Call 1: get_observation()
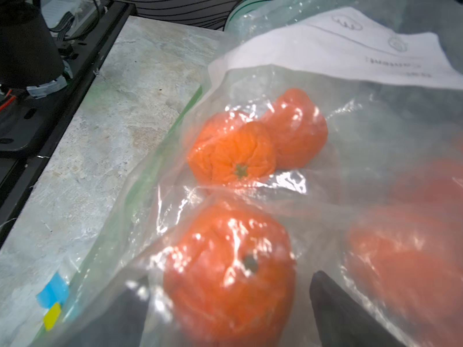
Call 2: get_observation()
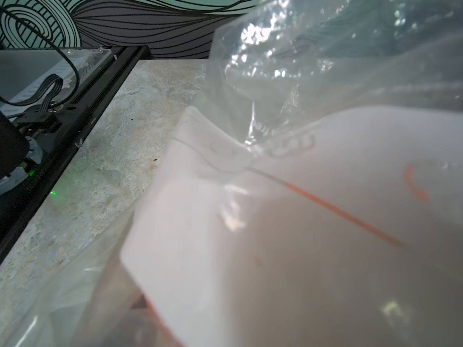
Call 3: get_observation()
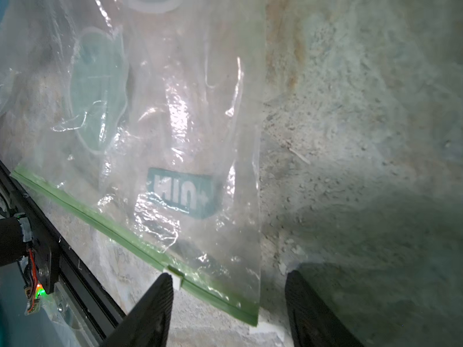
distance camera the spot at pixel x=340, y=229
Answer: The image puts the spot at pixel x=340, y=229 at a depth of 8.7 centimeters.
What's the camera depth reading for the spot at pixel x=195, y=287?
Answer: The image puts the spot at pixel x=195, y=287 at a depth of 12.3 centimeters.
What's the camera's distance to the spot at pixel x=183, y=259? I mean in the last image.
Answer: The camera depth at the spot at pixel x=183, y=259 is 12.8 centimeters.
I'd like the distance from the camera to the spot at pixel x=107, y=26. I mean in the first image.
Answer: Measured from the camera, the spot at pixel x=107, y=26 is 32.2 centimeters away.
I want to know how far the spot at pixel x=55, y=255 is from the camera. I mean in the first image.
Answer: The spot at pixel x=55, y=255 is at a depth of 12.9 centimeters.
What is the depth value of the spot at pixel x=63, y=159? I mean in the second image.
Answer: The spot at pixel x=63, y=159 appears at a camera distance of 18.5 centimeters.
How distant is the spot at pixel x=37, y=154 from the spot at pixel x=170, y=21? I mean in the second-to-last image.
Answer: The actual distance between the spot at pixel x=170, y=21 and the spot at pixel x=37, y=154 is close to 31.0 centimeters.
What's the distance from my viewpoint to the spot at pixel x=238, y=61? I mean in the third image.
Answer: The camera is separated from the spot at pixel x=238, y=61 by 10.0 centimeters.
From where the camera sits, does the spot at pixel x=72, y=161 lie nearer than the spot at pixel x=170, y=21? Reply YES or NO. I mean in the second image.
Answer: YES
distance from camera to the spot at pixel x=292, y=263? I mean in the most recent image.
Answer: The camera is separated from the spot at pixel x=292, y=263 by 9.8 centimeters.
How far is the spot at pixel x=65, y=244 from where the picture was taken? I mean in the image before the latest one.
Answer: Seen from the camera, the spot at pixel x=65, y=244 lies at a depth of 13.6 centimeters.
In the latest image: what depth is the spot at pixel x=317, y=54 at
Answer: The spot at pixel x=317, y=54 has a depth from the camera of 8.8 centimeters.
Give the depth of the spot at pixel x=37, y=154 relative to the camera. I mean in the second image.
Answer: The camera depth at the spot at pixel x=37, y=154 is 16.7 centimeters.
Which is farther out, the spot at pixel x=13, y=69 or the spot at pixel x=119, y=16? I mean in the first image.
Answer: Comparing how far the spot at pixel x=13, y=69 and the spot at pixel x=119, y=16 are from the camera, the farther is the spot at pixel x=119, y=16.
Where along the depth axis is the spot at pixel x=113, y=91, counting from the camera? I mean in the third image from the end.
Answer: From where the picture was taken, the spot at pixel x=113, y=91 is about 23.6 centimeters away.
